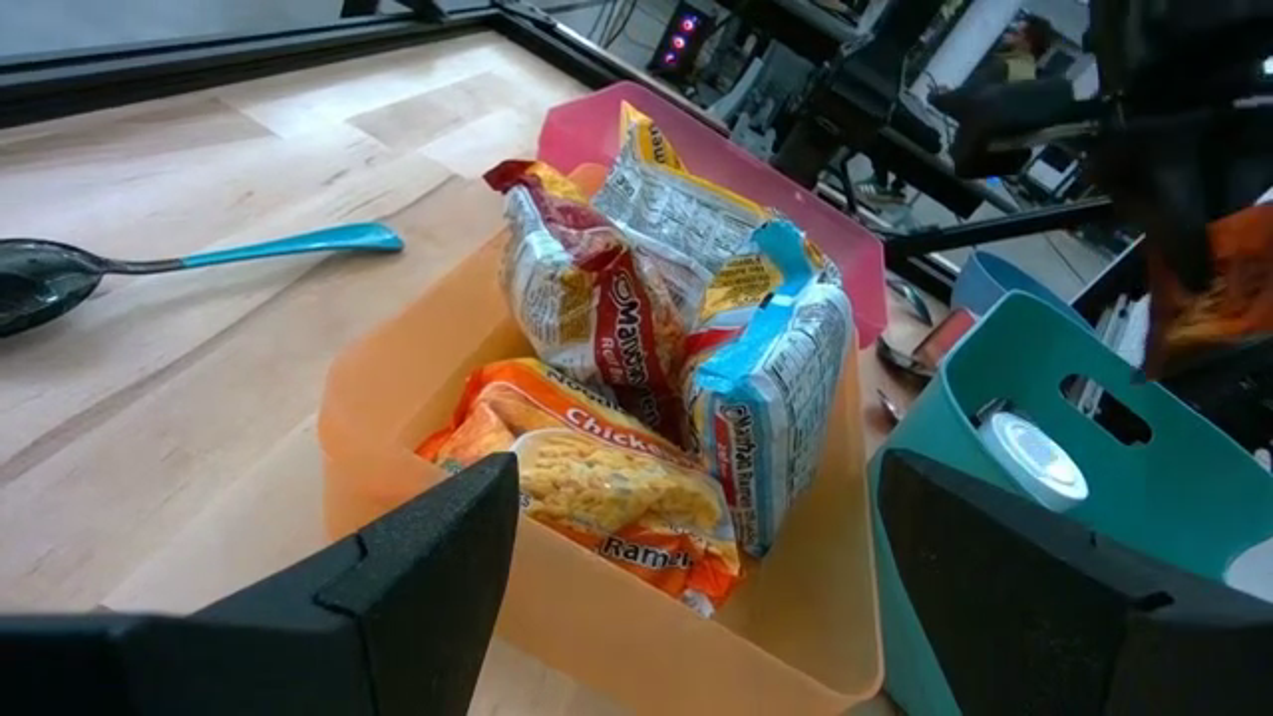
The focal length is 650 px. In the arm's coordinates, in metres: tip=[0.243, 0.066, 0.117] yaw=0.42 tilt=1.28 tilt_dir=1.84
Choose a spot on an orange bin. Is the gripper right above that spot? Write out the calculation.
Orange bin: pixel (595, 617)
Spot straight below the gripper: below the image
Offset right in the image ≈ 0.021 m
Offset up in the image ≈ 0.029 m
Image right, in the arm's axes = (cos(yaw), sin(yaw)) = (cos(0.42), sin(0.42)) = (0.913, 0.408)
Image up, in the arm's axes = (-sin(yaw), cos(yaw)) = (-0.408, 0.913)
Move = offset right × image right + offset up × image up = 0.021 × (0.913, 0.408) + 0.029 × (-0.408, 0.913) = (0.007, 0.035) m
Goal = tip + move = (0.243, 0.066) + (0.007, 0.035) = (0.250, 0.101) m
Length of the move = √(0.007² + 0.035²) = 0.036 m
Lined up (within 0.02 m)? 0.036 ≥ 0.02, so no
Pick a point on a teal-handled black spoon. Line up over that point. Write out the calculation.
Teal-handled black spoon: pixel (120, 269)
Spot straight below the gripper: below the image
Offset right in the image ≈ -0.170 m
Offset up in the image ≈ 0.135 m
Image right, in the arm's axes = (cos(yaw), sin(yaw)) = (cos(0.42), sin(0.42)) = (0.913, 0.408)
Image up, in the arm's axes = (-sin(yaw), cos(yaw)) = (-0.408, 0.913)
Move = offset right × image right + offset up × image up = -0.170 × (0.913, 0.408) + 0.135 × (-0.408, 0.913) = (-0.210, 0.054) m
Goal = tip + move = (0.243, 0.066) + (-0.210, 0.054) = (0.033, 0.120) m
Length of the move = √((-0.210)² + 0.054²) = 0.217 m
Lined up to begin with (within 0.02 m)? 0.217 ≥ 0.02, so no
